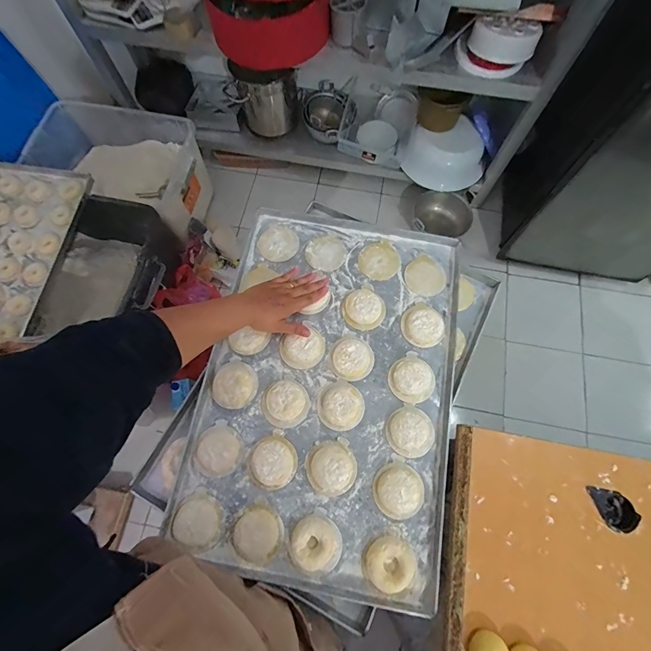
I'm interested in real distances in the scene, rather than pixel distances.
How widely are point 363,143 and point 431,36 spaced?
40.8 centimetres

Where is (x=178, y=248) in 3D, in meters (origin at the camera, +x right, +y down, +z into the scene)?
(-0.597, -0.313, 1.373)

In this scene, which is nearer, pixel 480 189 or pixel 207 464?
pixel 207 464

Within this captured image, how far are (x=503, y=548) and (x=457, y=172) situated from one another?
4.390ft

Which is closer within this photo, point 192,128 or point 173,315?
point 173,315

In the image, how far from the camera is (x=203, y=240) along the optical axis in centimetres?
135.1

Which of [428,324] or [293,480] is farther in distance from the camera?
[428,324]

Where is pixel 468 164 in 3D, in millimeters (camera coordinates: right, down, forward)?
(576, -648, 1363)

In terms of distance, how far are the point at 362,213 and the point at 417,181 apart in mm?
263

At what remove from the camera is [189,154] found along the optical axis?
1.20 m

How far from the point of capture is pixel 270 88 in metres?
1.25

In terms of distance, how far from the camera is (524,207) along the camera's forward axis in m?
1.49

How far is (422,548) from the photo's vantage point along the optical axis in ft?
1.61

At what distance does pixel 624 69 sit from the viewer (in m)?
1.12

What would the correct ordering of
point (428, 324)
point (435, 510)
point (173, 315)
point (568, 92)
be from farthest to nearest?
point (568, 92), point (428, 324), point (435, 510), point (173, 315)

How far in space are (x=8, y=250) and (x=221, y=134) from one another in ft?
2.95

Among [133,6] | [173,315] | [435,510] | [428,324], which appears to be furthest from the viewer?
[133,6]

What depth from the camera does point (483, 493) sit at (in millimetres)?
516

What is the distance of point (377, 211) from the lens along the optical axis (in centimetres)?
150.5

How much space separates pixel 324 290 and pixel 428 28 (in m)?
1.02

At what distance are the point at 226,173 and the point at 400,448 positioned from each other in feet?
4.74

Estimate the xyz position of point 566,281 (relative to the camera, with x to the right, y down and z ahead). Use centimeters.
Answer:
(103.4, -18.7, 145.0)

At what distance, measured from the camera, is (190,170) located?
3.997 ft
